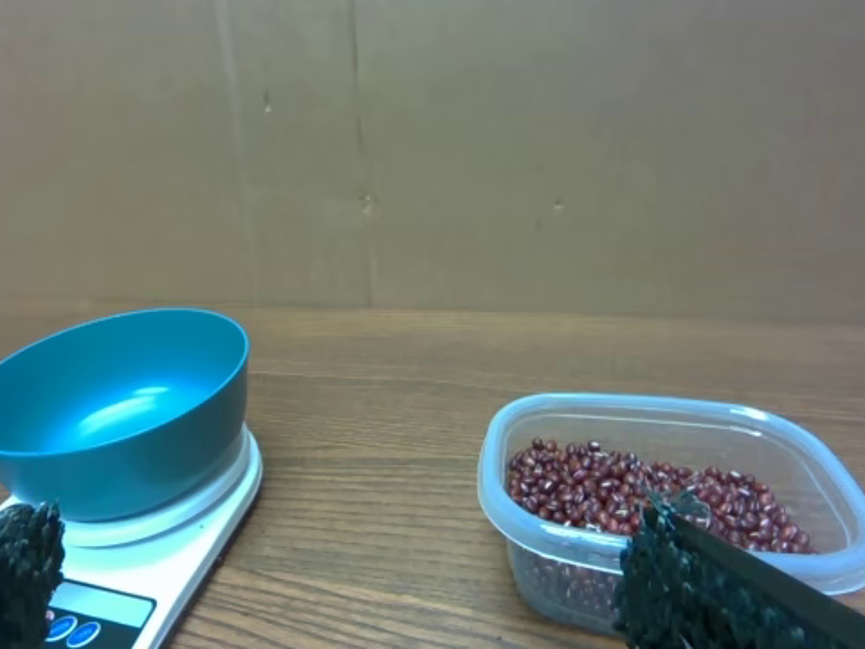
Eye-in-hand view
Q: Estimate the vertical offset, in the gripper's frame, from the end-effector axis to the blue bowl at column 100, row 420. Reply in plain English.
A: Go 16.2 centimetres down.
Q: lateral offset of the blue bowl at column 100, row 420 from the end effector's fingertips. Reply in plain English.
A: From here, 17.7 centimetres to the left.
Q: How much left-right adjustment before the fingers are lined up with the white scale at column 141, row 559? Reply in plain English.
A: 11.4 centimetres to the left or so.
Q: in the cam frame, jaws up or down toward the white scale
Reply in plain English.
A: In the picture, down.
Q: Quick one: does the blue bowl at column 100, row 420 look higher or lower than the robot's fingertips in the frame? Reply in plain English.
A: In the frame, the blue bowl at column 100, row 420 appears higher than the robot's fingertips.
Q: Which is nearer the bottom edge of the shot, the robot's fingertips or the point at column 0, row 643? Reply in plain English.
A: The point at column 0, row 643 is closer to the bottom edge than the robot's fingertips.
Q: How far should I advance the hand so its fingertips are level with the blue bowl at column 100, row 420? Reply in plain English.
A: Estimated 27.1 centimetres.
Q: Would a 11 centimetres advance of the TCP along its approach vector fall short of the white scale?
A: Yes
